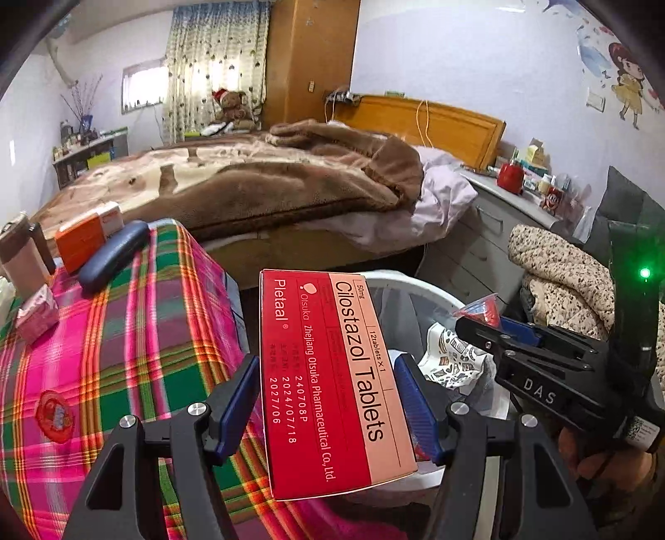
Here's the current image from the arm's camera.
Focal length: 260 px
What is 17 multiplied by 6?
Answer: It is 102.
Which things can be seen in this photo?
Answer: A medicine box, a black gripper, a white bin, a plaid cloth, a bed with a brown blanket, a teddy bear, curtains, a grey bedside cabinet and wall stickers.
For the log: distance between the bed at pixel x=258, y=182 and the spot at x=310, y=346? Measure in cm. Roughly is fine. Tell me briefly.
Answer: The 3D distance between the bed at pixel x=258, y=182 and the spot at x=310, y=346 comes to 59 centimeters.
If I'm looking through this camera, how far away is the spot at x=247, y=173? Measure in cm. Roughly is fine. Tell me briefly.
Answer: The distance between the lens and the spot at x=247, y=173 is 62 centimeters.
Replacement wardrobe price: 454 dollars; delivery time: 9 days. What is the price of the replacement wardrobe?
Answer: The replacement wardrobe costs 454 dollars.
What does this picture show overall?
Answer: A black gripper holds a red and peach box of Cilostazol Tablets above a white bin in a bedroom, with an unmade bed behind it.
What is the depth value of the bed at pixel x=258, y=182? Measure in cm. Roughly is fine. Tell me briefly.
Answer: The camera sees the bed at pixel x=258, y=182 at a depth of 59 centimeters.
